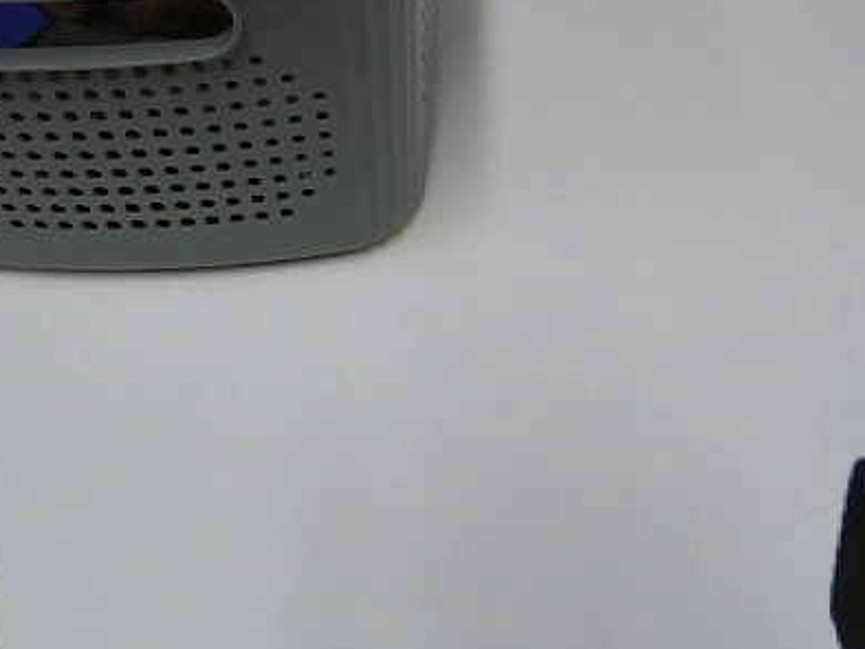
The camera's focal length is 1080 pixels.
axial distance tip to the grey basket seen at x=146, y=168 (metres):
0.313
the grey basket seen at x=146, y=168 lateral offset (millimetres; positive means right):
-97
